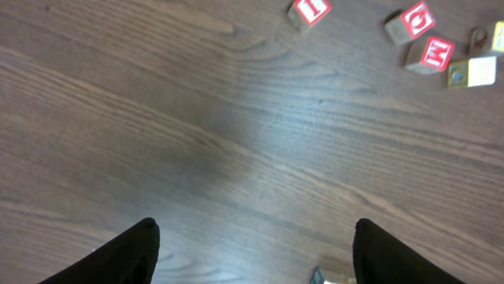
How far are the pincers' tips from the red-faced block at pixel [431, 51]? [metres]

0.295 m

